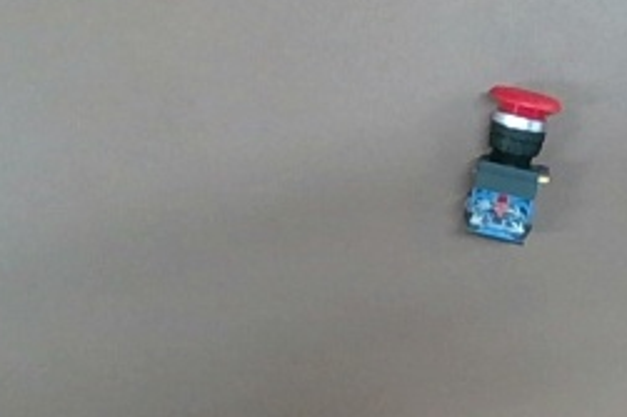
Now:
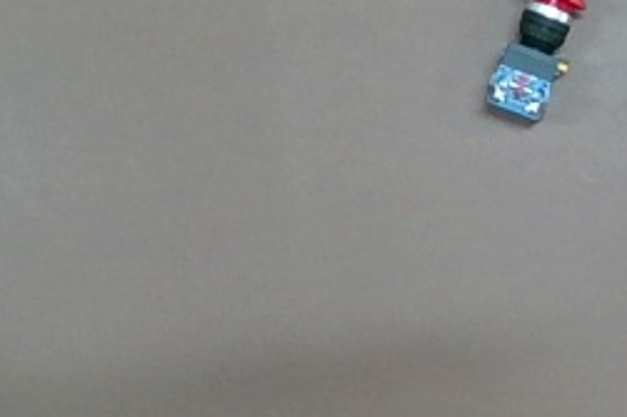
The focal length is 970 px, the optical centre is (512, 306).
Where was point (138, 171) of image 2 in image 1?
[99, 341]
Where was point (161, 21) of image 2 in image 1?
[93, 179]
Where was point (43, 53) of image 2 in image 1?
out of view
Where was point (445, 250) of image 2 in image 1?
[443, 382]
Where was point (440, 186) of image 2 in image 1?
[428, 315]
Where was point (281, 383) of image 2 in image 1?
out of view
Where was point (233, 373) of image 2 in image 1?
out of view
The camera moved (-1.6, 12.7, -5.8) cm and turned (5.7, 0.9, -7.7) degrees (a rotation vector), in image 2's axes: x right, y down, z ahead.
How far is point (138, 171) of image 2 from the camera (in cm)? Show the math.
In image 1: (99, 341)
Lens distortion: small
With the camera's turn undone = (99, 341) rotated by (-5.7, -0.9, 7.7) degrees = (71, 381)
Disparity in y = 381 - 171 = 210 px
Pixels from centre = 381 - 306 = 75 px
Depth = (focal length * move down - pixels from centre * move ahead) / disparity = (970 * 12.7 - 75 * (-5.8)) / 210 = (12319 - (-435)) / 210 = 12754 / 210 = 60.7 cm
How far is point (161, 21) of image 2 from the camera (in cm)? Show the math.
In image 1: (93, 179)
Lens distortion: small
With the camera's turn undone = (93, 179) rotated by (-5.7, -0.9, 7.7) degrees = (94, 220)
Disparity in y = 220 - 21 = 199 px
Pixels from centre = 220 - 306 = -86 px
Depth = (focal length * move down - pixels from centre * move ahead) / disparity = (970 * 12.7 - (-86) * (-5.8)) / 199 = (12319 - 498.8) / 199 = 11820.2 / 199 = 59.4 cm
